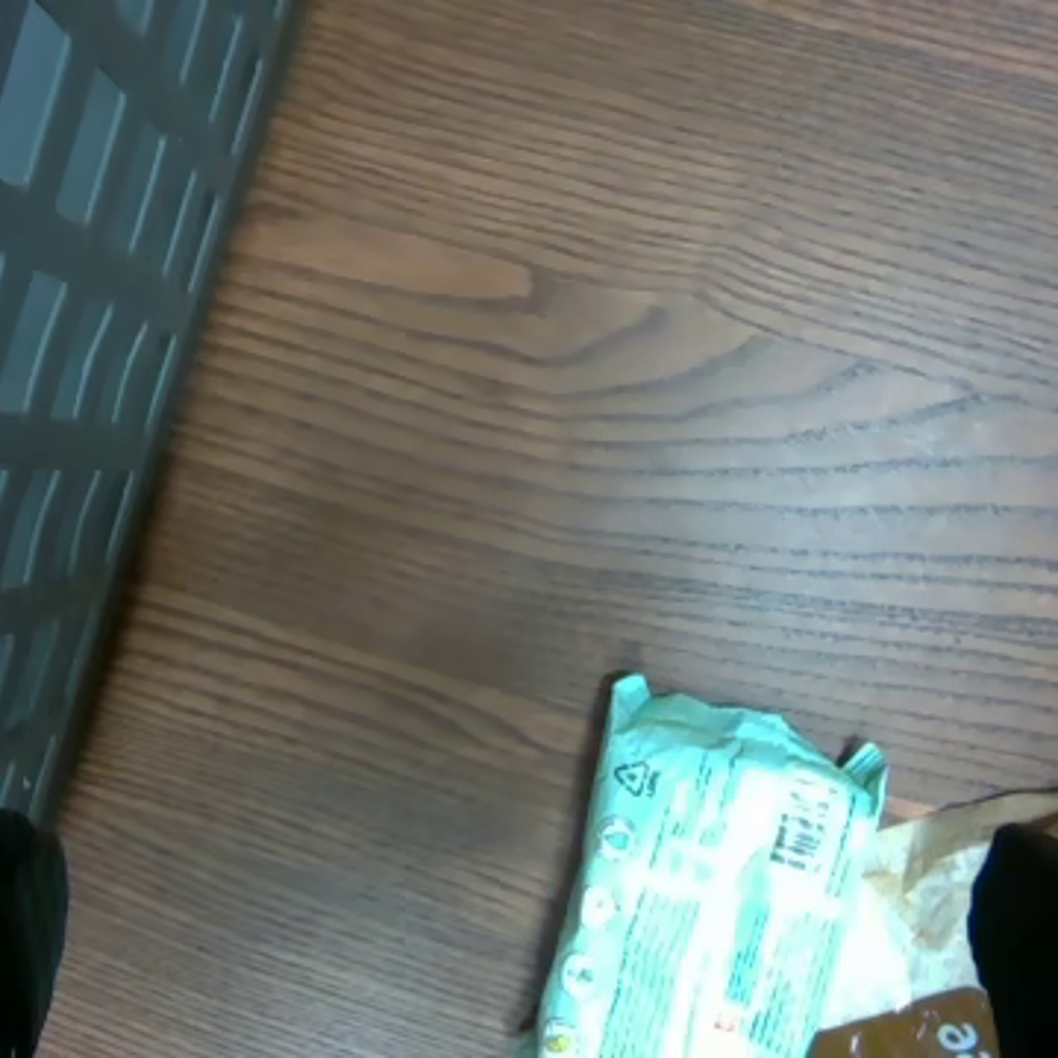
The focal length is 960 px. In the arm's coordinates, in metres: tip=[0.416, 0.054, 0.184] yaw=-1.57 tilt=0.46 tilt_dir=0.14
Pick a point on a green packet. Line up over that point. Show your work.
Green packet: at (730, 824)
Spot straight below the gripper: (540, 645)
Error right in the picture ≈ 0.053 m
Error up in the picture ≈ -0.045 m
Picture right, in the arm's axes = (cos(yaw), sin(yaw)) = (cos(-1.57), sin(-1.57)) = (0.001, -1.000)
Picture up, in the arm's axes = (-sin(yaw), cos(yaw)) = (1.000, 0.001)
Move = error right · picture right + error up · picture up = 0.053 · (0.001, -1.000) + (-0.045) · (1.000, 0.001) = (-0.045, -0.053) m
Goal = tip + move = (0.416, 0.054) + (-0.045, -0.053) = (0.371, 0.001) m
Length of the move = √((-0.045)² + (-0.053)²) = 0.070 m
Already lined up (within 0.02 m)? 0.070 ≥ 0.02, so no
